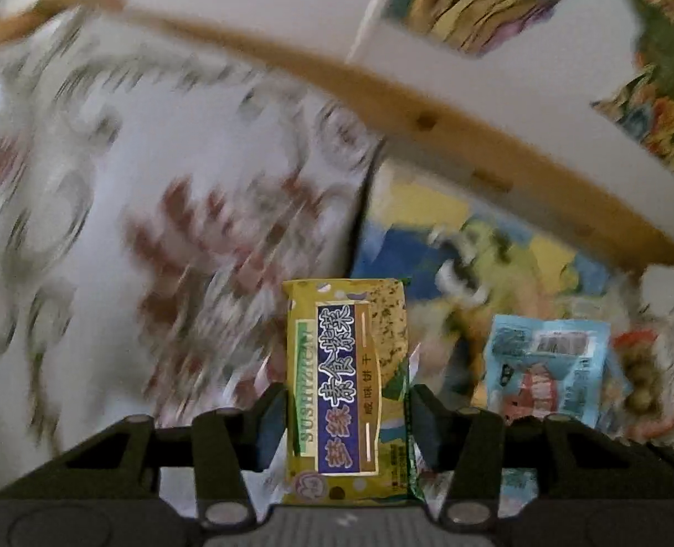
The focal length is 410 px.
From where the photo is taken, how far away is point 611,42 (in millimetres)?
387

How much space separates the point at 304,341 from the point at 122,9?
479 mm

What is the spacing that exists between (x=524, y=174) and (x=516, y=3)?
0.22 m

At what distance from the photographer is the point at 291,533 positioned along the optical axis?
0.179ft

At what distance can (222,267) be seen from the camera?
0.25 m

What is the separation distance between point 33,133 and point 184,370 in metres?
0.18

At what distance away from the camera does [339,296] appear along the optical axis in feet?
0.54

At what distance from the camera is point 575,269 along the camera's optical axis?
449 millimetres

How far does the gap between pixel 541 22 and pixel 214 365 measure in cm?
51.6

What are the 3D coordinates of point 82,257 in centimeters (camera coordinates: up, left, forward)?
(1.0, 13.6, 18.9)

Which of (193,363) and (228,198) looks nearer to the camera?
(193,363)

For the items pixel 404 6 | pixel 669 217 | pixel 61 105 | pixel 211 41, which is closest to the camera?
pixel 61 105

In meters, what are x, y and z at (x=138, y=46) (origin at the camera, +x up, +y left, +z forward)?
(0.173, 0.151, 0.250)

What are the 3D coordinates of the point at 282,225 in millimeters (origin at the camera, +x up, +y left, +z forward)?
(34, 38, 285)

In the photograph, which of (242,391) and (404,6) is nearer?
(242,391)

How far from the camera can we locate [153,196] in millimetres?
229

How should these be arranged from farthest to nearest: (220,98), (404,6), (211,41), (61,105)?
(404,6), (211,41), (220,98), (61,105)

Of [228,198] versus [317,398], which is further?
[228,198]

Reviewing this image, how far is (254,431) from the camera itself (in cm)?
9.6

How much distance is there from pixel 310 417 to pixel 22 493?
0.325 ft

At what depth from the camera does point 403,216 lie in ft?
1.29

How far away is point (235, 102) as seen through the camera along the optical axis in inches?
11.05

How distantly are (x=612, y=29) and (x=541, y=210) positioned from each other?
11.06 inches
